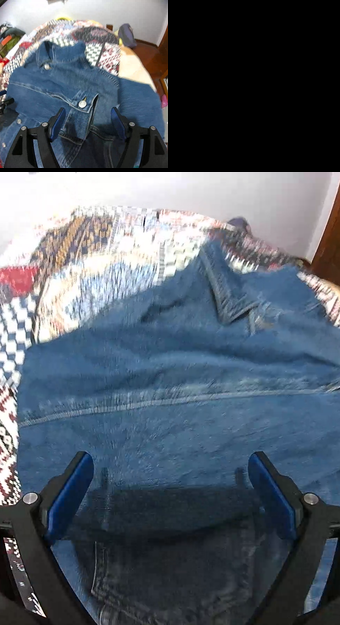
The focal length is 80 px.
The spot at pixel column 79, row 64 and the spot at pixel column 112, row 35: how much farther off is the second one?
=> By about 117 mm.
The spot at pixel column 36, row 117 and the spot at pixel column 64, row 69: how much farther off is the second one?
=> By about 66 mm.
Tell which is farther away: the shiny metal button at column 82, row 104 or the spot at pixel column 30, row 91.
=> The spot at pixel column 30, row 91 is deeper.
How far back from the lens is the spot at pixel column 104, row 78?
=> Estimated at 194 mm.
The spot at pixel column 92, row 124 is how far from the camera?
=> The spot at pixel column 92, row 124 sits about 146 mm away.
